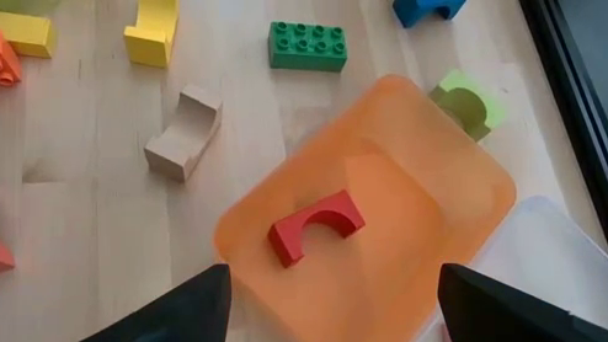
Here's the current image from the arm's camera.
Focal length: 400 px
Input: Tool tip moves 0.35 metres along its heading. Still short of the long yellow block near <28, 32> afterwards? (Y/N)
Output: N
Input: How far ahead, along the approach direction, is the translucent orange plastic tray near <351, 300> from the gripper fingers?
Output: 0.162 metres
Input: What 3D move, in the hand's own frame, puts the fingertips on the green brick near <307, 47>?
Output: 0.004 metres left; 0.074 metres up; 0.264 metres forward
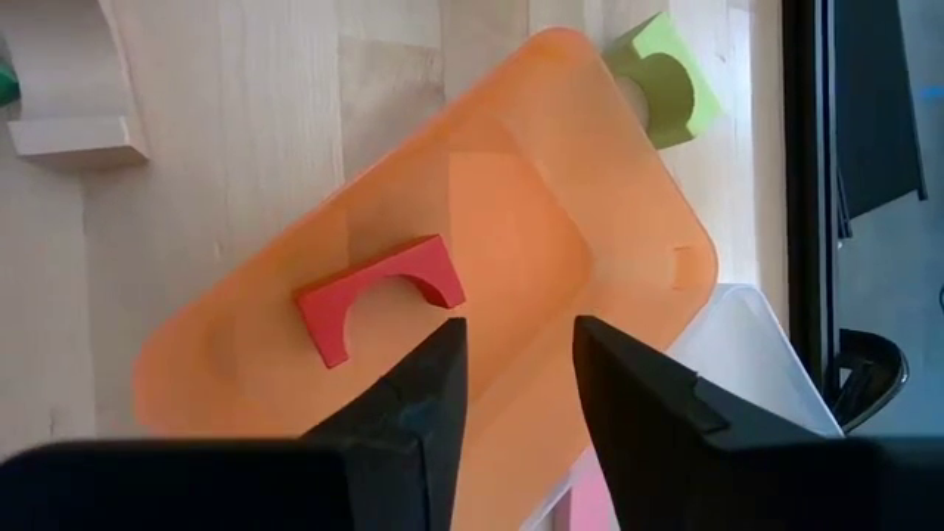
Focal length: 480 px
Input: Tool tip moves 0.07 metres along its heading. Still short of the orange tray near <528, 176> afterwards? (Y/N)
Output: Y
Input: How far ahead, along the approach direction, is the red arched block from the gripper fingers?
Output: 0.080 metres
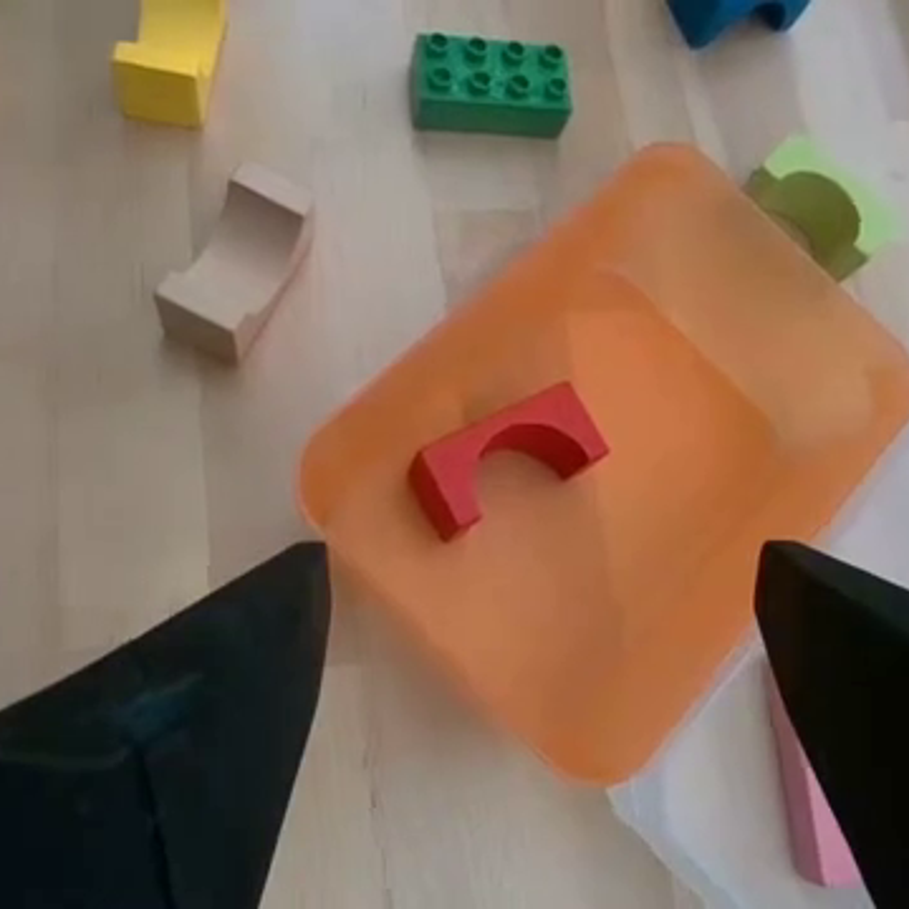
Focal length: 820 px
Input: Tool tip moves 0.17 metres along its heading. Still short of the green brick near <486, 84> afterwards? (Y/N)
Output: Y
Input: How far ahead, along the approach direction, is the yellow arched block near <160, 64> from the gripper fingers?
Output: 0.225 metres
